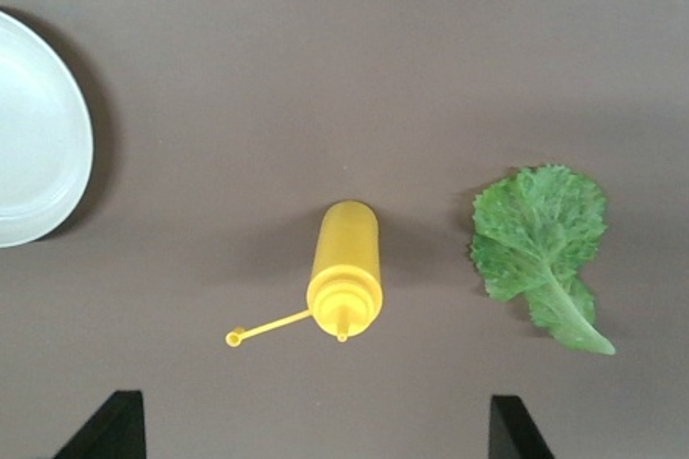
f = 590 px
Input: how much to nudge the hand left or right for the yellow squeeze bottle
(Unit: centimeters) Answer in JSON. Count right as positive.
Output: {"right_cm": 0.4}
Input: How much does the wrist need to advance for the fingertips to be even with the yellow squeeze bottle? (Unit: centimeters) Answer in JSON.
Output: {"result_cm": 18.6}
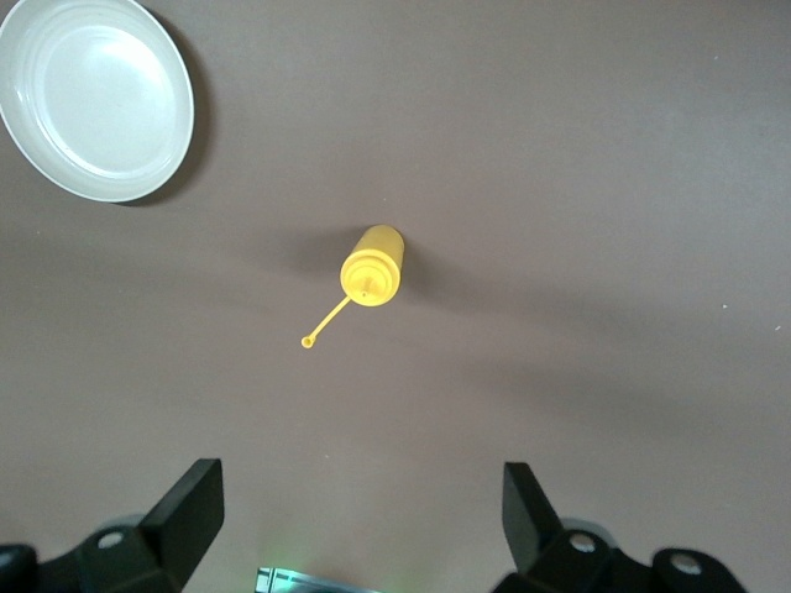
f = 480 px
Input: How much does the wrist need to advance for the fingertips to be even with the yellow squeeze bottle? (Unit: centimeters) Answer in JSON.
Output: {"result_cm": 20.7}
